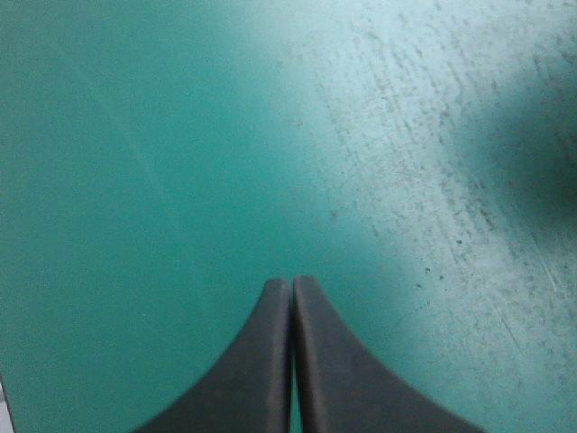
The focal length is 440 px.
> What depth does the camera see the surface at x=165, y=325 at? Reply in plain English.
The camera is 36.1 centimetres from the surface at x=165, y=325.
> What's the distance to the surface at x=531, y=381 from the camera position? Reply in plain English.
It's roughly 30.5 centimetres from the lens.
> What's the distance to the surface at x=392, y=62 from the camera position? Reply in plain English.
Looks like 33.9 centimetres.
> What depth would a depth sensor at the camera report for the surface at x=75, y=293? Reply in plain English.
38.0 centimetres or so.
